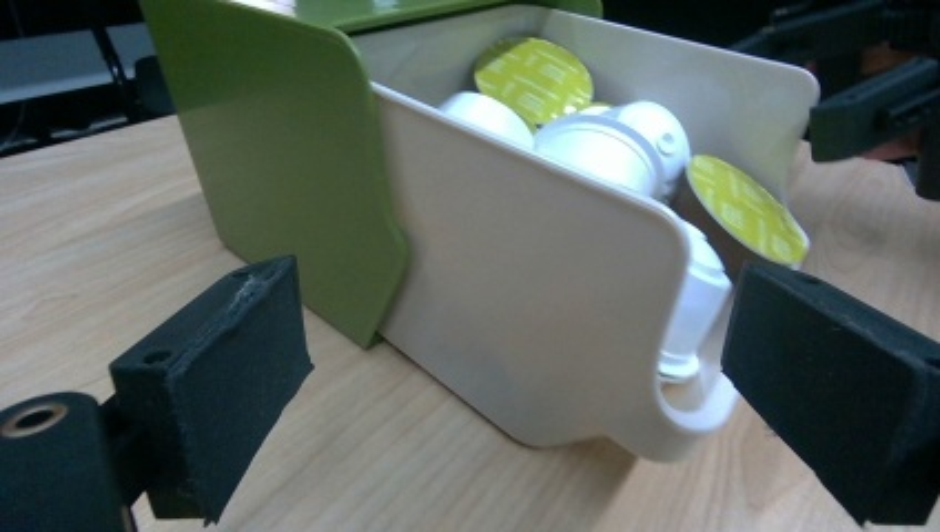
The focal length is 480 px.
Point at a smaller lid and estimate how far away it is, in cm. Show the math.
Location: (739, 205)
Opposite edges: (692, 162), (801, 259)
Apparent size = √((801 − 692)² + (259 − 162)²) = 146 px
Physical size ≈ 5.2 cm
Distance from the camera = focal length × physical size / apparent size = 480 × 5.2 / 146 = 17.1 cm
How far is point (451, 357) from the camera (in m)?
0.179
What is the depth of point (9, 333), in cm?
20.9
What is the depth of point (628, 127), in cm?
16.7
